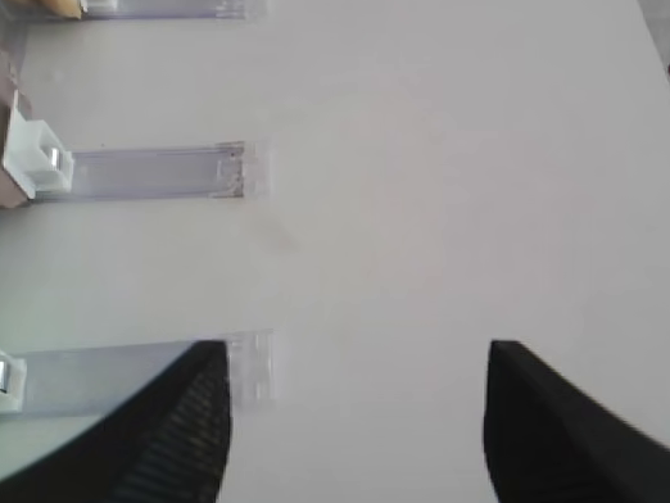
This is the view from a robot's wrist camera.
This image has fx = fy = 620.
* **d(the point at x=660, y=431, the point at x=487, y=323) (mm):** 102
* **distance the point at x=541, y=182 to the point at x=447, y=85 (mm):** 94
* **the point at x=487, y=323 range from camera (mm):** 344
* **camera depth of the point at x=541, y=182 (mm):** 387
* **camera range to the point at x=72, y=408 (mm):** 323
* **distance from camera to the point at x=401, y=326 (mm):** 343
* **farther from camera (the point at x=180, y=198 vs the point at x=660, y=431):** point at x=180, y=198
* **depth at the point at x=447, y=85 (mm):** 422
